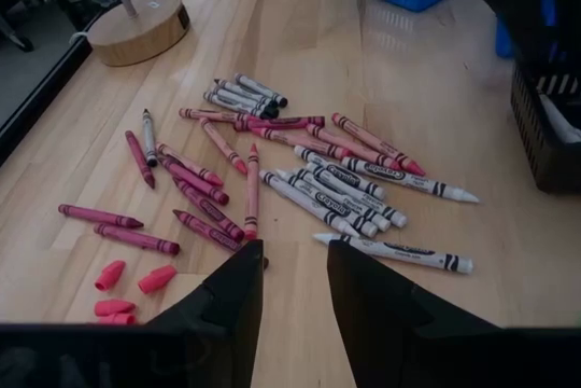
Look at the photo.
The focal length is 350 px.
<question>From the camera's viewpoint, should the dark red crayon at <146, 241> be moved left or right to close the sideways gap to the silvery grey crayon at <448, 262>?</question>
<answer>right</answer>
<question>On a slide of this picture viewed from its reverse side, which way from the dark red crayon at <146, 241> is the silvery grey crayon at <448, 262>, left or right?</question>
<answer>left</answer>
